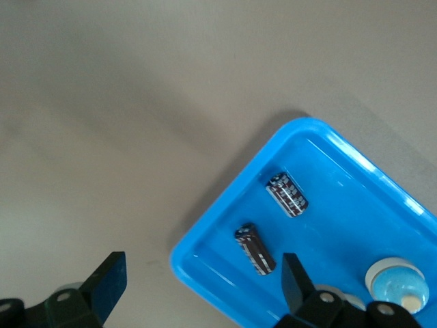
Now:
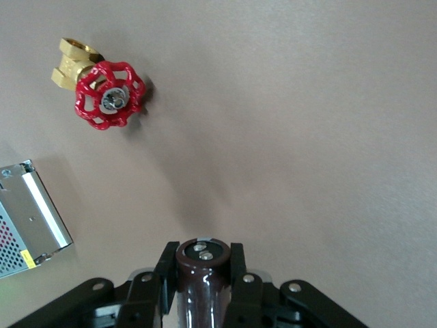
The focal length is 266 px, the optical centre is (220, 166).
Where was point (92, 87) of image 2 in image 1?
out of view
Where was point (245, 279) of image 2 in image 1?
on the gripper
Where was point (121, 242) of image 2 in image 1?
[16, 83]
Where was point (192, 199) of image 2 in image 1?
[47, 17]
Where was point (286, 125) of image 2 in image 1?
out of view
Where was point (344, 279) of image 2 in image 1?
[157, 27]
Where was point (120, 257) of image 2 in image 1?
[20, 98]
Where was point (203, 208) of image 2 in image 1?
[57, 20]
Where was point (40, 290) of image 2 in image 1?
out of view
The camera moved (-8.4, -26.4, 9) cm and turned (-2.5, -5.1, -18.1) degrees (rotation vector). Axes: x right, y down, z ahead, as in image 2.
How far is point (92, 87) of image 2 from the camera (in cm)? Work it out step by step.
Same point in image 1: out of view, so can't triangulate
Depth by eye ≈ 17.3 cm
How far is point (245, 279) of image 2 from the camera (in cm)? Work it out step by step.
Same point in image 1: it moves with the camera, so can't triangulate
Depth by eye ≈ 11.7 cm
